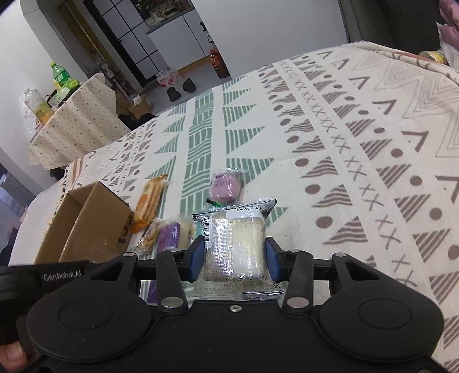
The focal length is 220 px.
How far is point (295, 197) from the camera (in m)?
0.244
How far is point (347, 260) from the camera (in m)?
0.080
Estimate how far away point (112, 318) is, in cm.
4.3
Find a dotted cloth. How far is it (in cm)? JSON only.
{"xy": [86, 123], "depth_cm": 75.9}
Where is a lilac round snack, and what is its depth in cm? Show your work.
Pixel: (225, 188)
Edge pixels: (211, 184), (240, 190)
Span in the image = sqrt((240 - 211)**2 + (190 - 184)**2) = 30 px
Physical span ~ 3.9 cm
Distance from the camera = focal length * physical span / span in the image = 220 * 3.9 / 30 = 28.6 cm
